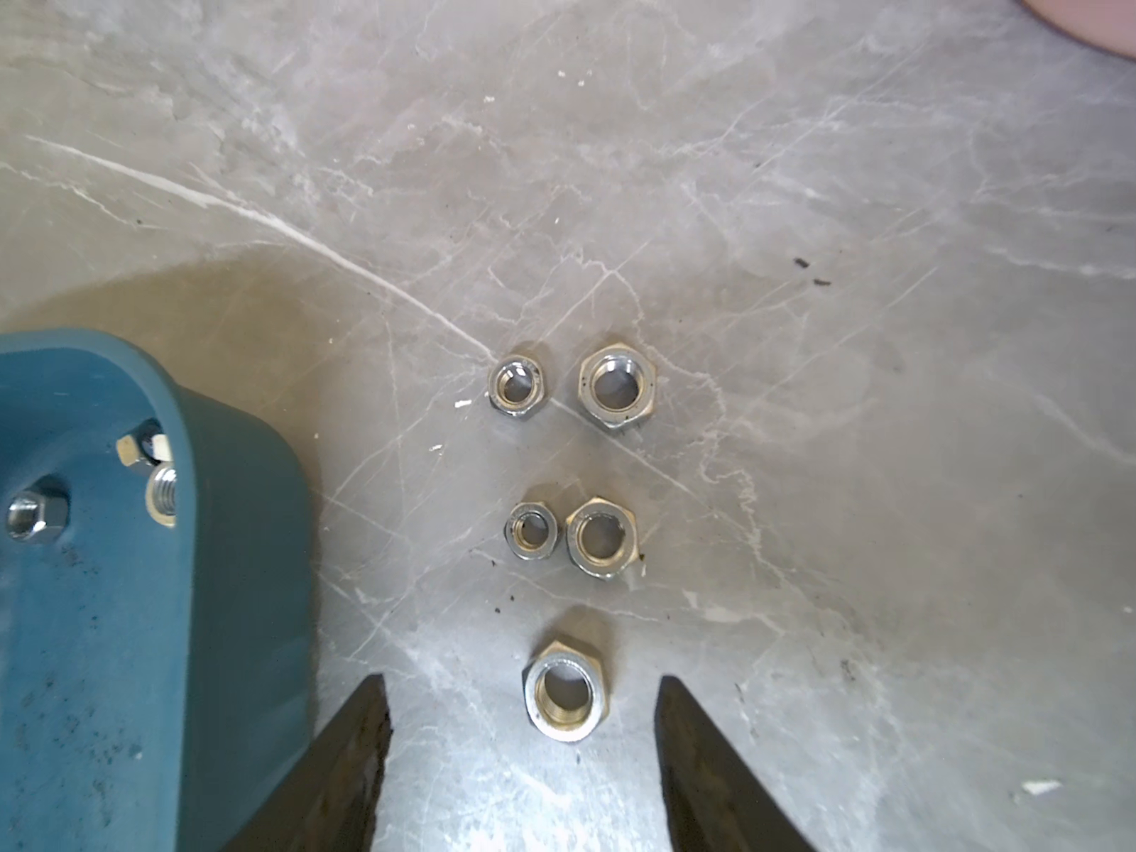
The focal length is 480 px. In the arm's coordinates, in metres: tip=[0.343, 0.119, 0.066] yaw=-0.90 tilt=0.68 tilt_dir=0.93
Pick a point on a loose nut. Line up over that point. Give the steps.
Loose nut: pixel (566, 689)
Spot straight below the gripper: (549, 643)
Error right in the picture ≈ 0.004 m
Error up in the picture ≈ -0.014 m
Picture right, in the arm's axes = (cos(yaw), sin(yaw)) = (cos(-0.90), sin(-0.90)) = (0.622, -0.783)
Picture up, in the arm's axes = (-sin(yaw), cos(yaw)) = (0.783, 0.622)
Move = error right × picture right + error up × picture up = 0.004 × (0.622, -0.783) + (-0.014) × (0.783, 0.622) = (-0.008, -0.012) m
Goal = tip + move = (0.343, 0.119) + (-0.008, -0.012) = (0.335, 0.107) m
Distance to move = √((-0.008)² + (-0.012)²) = 0.014 m
Lined up already (within 0.02 m)? 0.014 < 0.02, so yes
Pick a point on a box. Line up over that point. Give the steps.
Box: pixel (2, 663)
Spot straight below the gripper: (549, 643)
Error right in the picture ≈ -0.214 m
Error up in the picture ≈ -0.018 m
Picture right, in the arm's axes = (cos(yaw), sin(yaw)) = (cos(-0.90), sin(-0.90)) = (0.622, -0.783)
Picture up, in the arm's axes = (-sin(yaw), cos(yaw)) = (0.783, 0.622)
Move = error right × picture right + error up × picture up = -0.214 × (0.622, -0.783) + (-0.018) × (0.783, 0.622) = (-0.147, 0.156) m
Goal = tip + move = (0.343, 0.119) + (-0.147, 0.156) = (0.196, 0.275) m
Distance to move = √((-0.147)² + 0.156²) = 0.214 m
Lined up already (within 0.02 m)? 0.214 ≥ 0.02, so no
